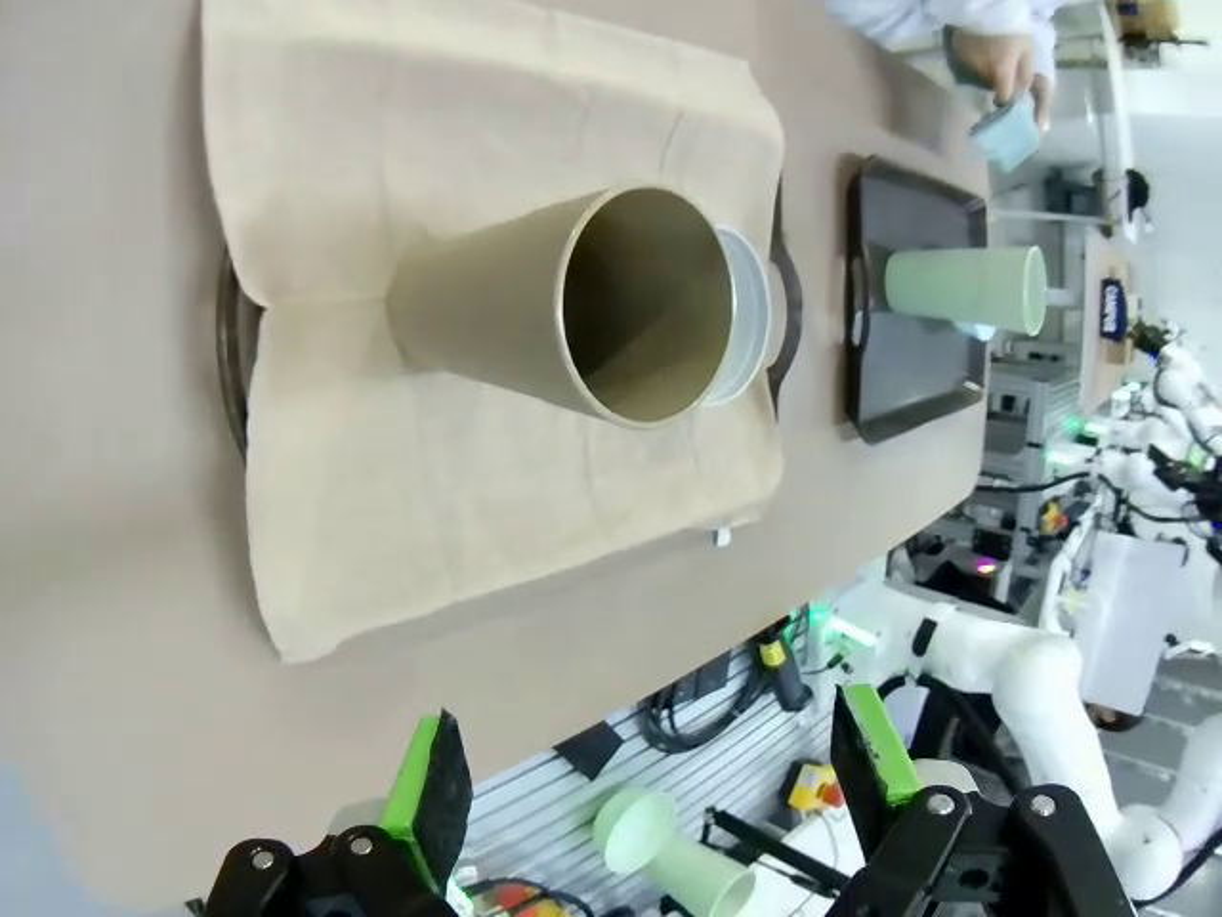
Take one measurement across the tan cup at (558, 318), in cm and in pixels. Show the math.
Real size: about 7.2 cm
Endpoints: (536, 396), (594, 194)
Apparent size = sqrt((594 - 536)^2 + (396 - 194)^2) = 210 px
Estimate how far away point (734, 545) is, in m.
0.575
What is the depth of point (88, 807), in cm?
25.6
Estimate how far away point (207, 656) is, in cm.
29.9
